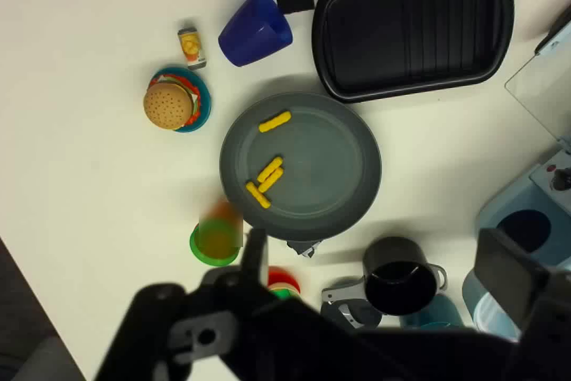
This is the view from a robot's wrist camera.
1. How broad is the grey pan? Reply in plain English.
25.2 cm
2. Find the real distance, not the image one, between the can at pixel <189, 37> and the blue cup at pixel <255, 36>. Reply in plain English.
Roughly 11.1 cm in a straight line.
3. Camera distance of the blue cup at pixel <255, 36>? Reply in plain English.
48.9 cm from the camera.
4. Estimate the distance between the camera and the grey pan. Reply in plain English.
About 65.1 cm.
